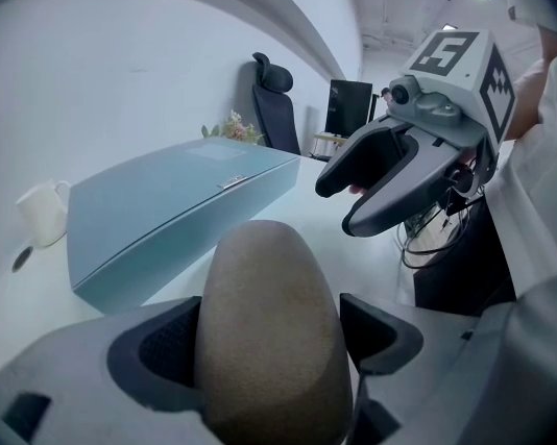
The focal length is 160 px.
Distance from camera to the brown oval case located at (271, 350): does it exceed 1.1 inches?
Yes
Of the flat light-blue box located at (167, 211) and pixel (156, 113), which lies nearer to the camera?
The flat light-blue box located at (167, 211)
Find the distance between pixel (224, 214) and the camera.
Approximately 6.4 inches
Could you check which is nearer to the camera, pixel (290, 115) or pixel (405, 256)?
Pixel (405, 256)
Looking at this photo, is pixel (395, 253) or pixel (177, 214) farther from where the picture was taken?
Pixel (395, 253)
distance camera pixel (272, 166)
Approximately 8.4 inches
